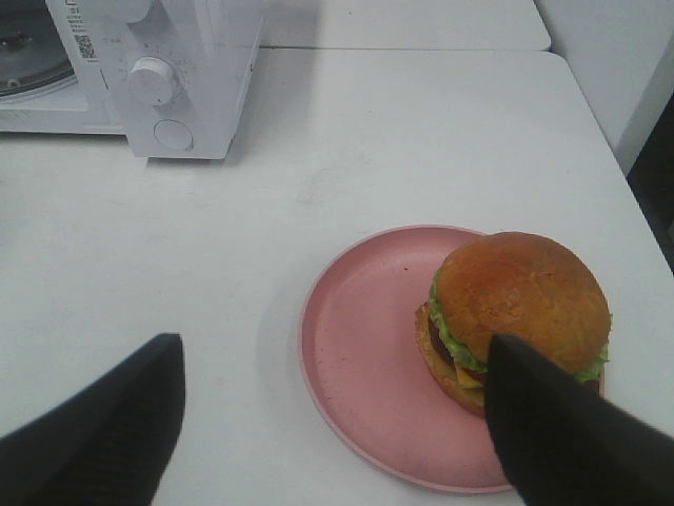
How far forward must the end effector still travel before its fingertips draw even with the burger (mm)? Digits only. 177
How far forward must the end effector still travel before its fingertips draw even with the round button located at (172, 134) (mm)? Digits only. 405
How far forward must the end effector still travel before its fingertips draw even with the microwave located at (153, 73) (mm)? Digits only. 358
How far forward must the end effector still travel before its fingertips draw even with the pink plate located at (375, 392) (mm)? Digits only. 205
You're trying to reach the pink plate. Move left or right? right
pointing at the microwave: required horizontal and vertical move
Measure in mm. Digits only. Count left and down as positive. 145, -39
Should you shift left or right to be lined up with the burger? right
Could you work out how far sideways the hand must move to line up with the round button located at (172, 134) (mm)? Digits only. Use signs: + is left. 149
